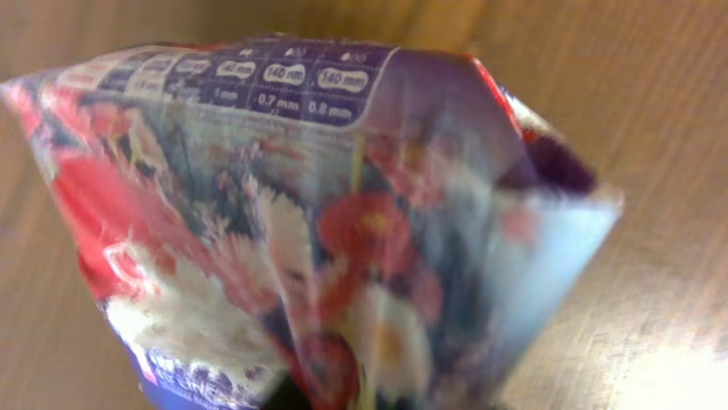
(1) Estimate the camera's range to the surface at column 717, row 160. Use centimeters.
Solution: It's about 14.2 cm away.
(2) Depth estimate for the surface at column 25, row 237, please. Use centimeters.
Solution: 25.0 cm, roughly.
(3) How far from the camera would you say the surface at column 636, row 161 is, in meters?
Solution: It's 0.149 m away.
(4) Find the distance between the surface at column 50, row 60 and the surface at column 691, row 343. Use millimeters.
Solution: Straight line: 372 mm.
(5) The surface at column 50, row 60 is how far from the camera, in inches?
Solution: Roughly 9.2 in from the viewpoint.
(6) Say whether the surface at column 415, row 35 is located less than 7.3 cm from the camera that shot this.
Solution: No
